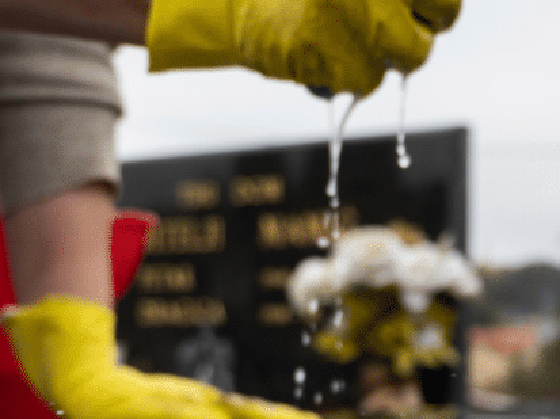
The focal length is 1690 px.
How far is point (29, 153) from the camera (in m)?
1.294
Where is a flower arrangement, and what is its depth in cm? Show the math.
Pixel: (385, 307)
Opposite edges: (354, 229), (419, 403)
Span in pixels = sqrt((419 - 354)**2 + (403 - 229)**2) = 186 px
Real span ~ 25.6 cm
Depth = focal length * real span / span in pixels = 1690 * 25.6 / 186 = 232.6 cm
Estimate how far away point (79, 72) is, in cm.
131.1
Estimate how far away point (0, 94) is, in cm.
129.7
